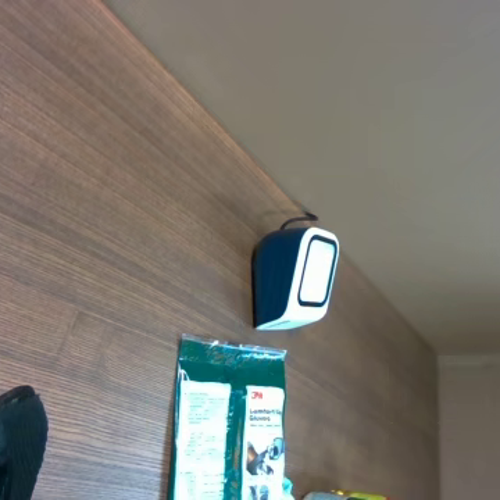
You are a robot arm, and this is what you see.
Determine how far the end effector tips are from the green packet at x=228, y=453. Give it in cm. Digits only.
37.5

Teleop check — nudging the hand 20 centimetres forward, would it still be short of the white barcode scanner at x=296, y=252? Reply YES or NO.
YES.

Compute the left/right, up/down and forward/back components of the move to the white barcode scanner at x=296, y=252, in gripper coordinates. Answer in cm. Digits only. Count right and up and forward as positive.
[1.8, -15.0, 38.2]

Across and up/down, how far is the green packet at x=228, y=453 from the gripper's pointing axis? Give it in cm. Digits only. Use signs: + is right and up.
[-4.9, -29.1]

